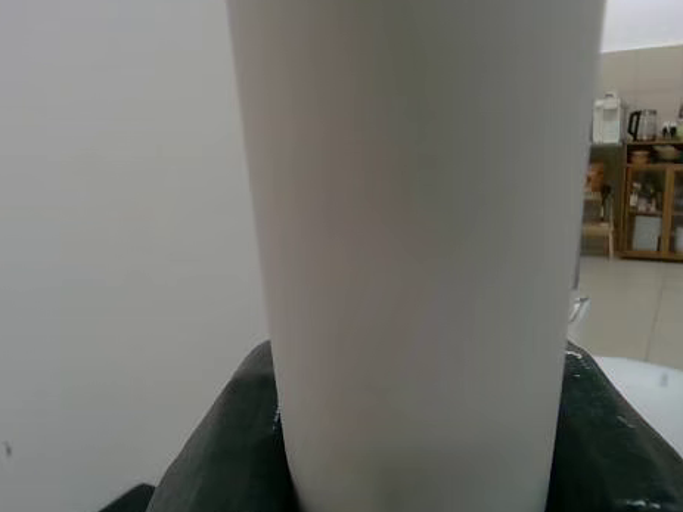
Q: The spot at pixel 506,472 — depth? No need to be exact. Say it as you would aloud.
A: Six centimetres
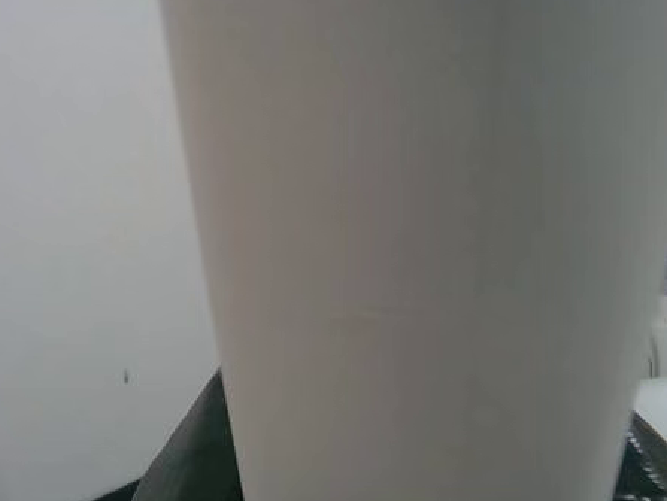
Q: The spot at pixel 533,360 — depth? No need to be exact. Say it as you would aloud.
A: Six centimetres
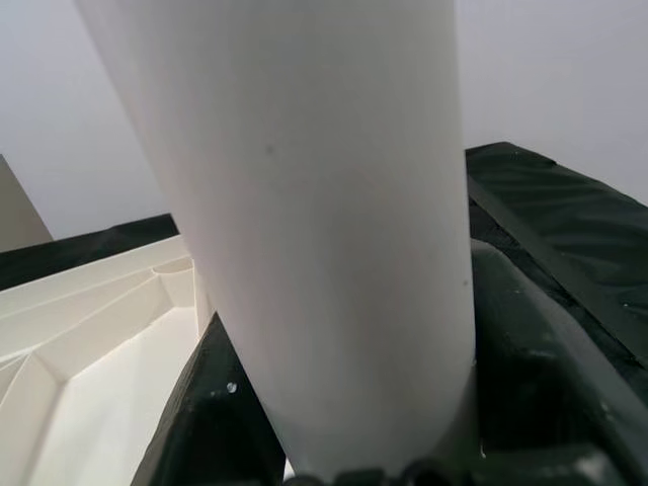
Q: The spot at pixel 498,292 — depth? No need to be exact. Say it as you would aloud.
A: Six centimetres
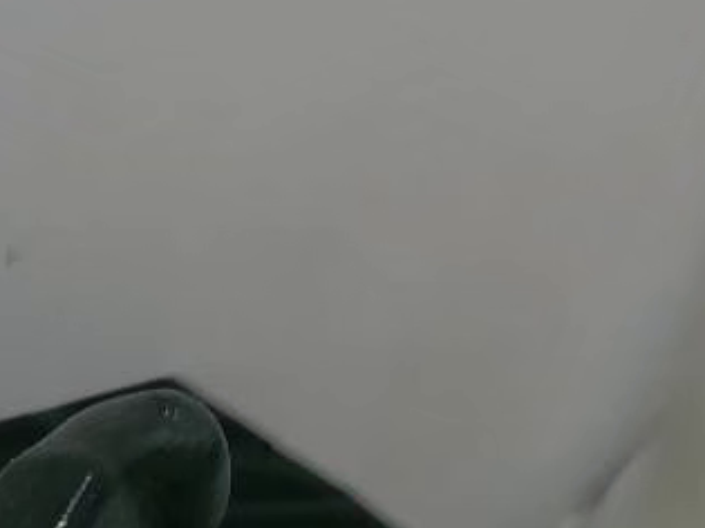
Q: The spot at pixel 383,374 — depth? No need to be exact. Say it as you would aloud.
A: Seventy-nine centimetres
